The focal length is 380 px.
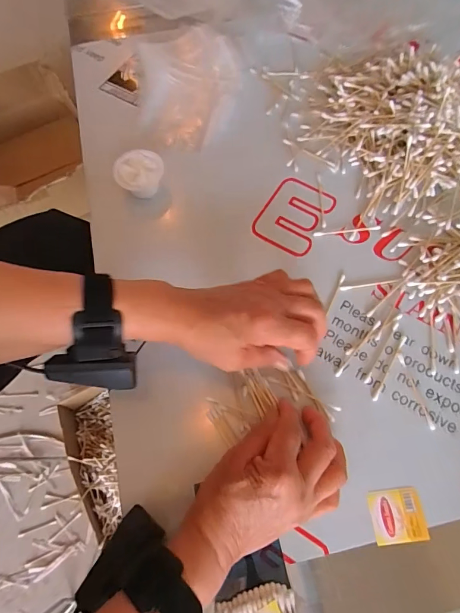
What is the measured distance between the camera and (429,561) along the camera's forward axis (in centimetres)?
30.7

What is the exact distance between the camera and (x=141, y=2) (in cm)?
56.5

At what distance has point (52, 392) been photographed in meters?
0.802

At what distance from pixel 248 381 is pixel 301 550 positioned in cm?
14.4

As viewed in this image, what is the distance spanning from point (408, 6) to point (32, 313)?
598 millimetres

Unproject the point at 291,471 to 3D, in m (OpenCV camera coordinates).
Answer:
(0.044, 0.119, 0.276)

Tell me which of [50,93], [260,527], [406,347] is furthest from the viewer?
[50,93]

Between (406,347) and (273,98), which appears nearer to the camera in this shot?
(406,347)

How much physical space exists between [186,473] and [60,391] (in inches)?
21.99

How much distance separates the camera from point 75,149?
1.039 meters

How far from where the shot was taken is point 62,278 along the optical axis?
28.7 centimetres

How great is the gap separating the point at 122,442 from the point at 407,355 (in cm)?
28.1

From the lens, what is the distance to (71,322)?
0.896ft

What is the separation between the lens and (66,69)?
97.4 cm

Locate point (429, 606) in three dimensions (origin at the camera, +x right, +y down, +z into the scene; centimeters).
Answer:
(15.3, 23.0, 29.2)

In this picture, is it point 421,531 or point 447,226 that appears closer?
point 421,531

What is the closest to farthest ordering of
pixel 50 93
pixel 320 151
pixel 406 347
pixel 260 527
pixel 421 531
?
pixel 260 527
pixel 421 531
pixel 406 347
pixel 320 151
pixel 50 93

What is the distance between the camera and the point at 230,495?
278mm

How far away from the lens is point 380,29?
0.511 m

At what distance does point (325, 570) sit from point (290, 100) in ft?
1.682

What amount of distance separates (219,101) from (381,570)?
52.5cm

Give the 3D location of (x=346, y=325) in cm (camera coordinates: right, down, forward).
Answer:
(11.6, 1.9, 38.3)

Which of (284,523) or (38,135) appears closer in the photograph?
(284,523)
